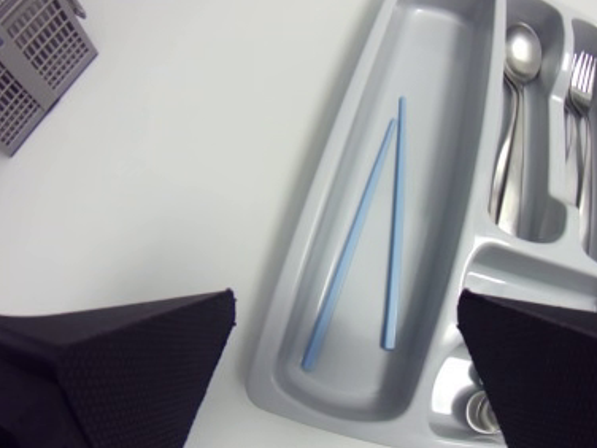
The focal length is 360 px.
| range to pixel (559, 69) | 207 millimeters |
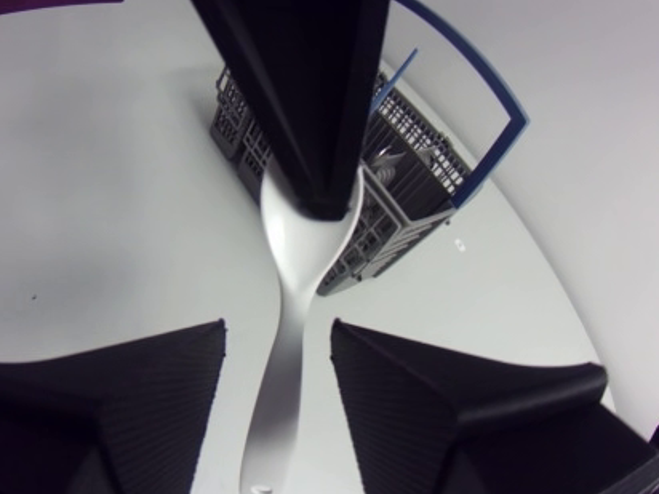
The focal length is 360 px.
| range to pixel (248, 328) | 262 millimeters |
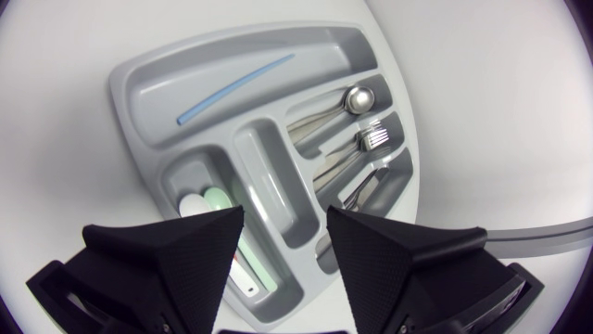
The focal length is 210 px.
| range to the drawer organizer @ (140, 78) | 137 millimeters |
